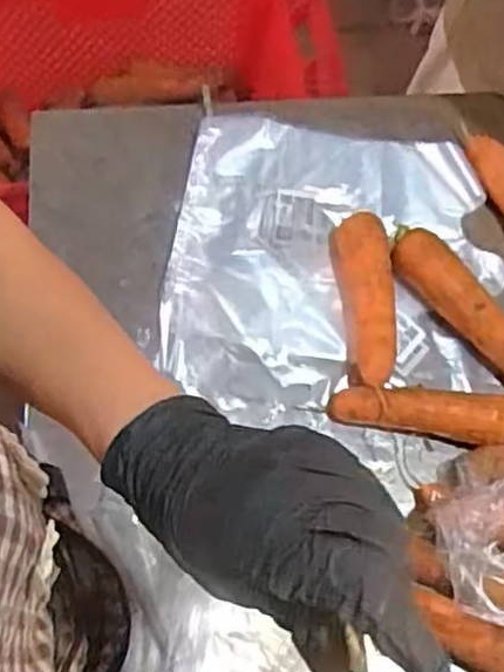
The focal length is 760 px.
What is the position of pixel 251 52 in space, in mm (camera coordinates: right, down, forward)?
(-7, -444, 1305)

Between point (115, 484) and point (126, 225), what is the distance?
456 mm

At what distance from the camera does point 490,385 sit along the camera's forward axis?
70.9cm

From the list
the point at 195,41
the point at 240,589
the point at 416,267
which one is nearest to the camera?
the point at 240,589

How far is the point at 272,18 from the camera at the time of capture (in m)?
1.259

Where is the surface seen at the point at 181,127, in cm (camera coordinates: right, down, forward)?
(-7.4, -20.5, 80.0)

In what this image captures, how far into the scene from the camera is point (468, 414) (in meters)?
0.656

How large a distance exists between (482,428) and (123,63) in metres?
0.925

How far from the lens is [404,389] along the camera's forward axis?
0.666 meters

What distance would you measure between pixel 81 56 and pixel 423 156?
0.712 m

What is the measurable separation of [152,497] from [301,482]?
70 mm

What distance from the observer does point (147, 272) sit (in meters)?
0.734

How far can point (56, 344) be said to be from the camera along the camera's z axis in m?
0.359

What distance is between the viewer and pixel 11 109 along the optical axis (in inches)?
50.89

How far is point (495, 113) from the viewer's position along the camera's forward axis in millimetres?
832

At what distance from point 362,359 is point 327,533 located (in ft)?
1.398

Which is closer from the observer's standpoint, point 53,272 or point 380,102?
point 53,272

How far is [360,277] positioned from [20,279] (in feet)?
1.255

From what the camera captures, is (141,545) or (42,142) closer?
(141,545)

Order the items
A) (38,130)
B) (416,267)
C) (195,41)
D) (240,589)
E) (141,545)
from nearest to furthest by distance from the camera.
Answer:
(240,589) → (141,545) → (416,267) → (38,130) → (195,41)

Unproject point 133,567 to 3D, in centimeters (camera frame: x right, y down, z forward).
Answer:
(-9.6, 18.7, 59.5)

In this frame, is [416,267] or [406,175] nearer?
[416,267]

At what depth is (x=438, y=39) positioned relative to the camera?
95.5 centimetres
